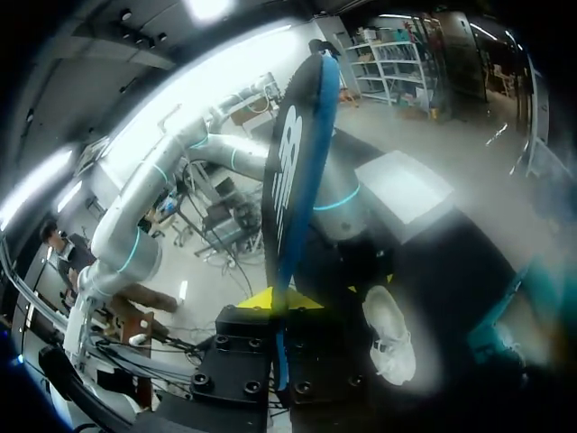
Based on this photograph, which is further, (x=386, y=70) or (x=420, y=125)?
(x=386, y=70)

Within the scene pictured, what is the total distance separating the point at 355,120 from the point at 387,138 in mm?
1129

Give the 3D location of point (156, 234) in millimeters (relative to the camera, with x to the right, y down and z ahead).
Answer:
(-2687, 346, 3410)

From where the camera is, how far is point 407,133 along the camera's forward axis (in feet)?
7.379

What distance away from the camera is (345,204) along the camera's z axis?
29.0 centimetres

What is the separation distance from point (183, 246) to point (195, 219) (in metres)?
0.502

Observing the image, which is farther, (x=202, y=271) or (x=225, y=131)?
(x=225, y=131)

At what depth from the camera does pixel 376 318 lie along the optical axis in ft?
1.245

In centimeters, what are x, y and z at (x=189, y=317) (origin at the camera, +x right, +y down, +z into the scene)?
(-99.7, 105.6, 167.4)

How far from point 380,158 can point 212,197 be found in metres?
1.865

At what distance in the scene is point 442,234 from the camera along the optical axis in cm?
48.7

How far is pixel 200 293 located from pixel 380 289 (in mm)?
1961

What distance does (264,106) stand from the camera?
353.2cm

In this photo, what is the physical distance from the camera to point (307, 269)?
2.181 feet

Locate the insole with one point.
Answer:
(293, 180)

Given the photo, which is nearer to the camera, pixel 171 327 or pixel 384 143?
pixel 171 327

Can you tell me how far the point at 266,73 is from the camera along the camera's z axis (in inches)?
47.65

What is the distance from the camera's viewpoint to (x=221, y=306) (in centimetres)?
162.9
